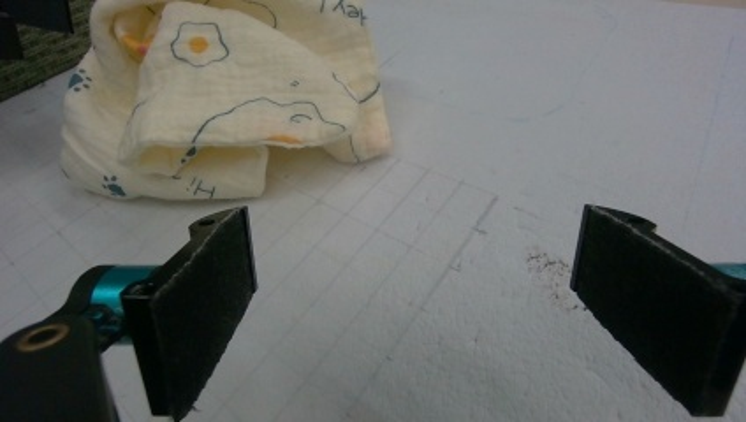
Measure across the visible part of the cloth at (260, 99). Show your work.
Real size ≈ 18.2 cm
Edges: (65, 99), (382, 99)
Apparent size = 382 − 65 = 317 px
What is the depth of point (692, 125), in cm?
20.3
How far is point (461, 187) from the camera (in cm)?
19.6
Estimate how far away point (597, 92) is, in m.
0.234
